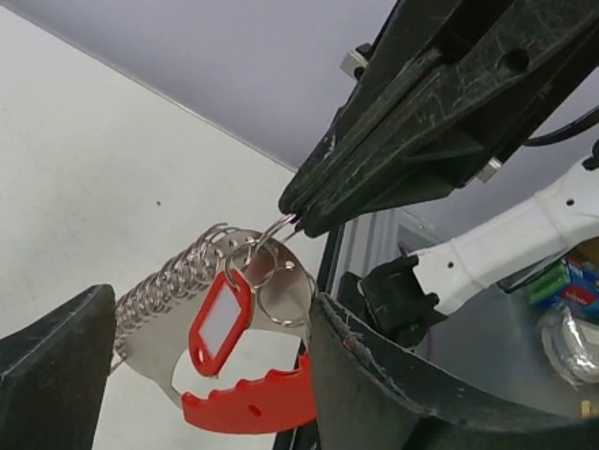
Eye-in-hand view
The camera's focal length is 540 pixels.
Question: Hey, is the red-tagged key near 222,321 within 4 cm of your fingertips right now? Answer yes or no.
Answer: no

